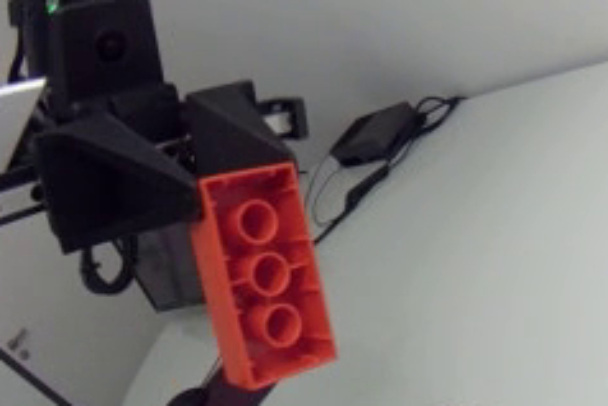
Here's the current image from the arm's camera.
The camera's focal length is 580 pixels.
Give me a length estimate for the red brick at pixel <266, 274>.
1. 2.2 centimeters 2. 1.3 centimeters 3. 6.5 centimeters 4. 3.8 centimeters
3. 6.5 centimeters
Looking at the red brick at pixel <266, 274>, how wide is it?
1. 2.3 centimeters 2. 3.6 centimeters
2. 3.6 centimeters
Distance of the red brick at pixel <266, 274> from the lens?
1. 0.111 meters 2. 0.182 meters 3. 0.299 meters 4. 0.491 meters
2. 0.182 meters
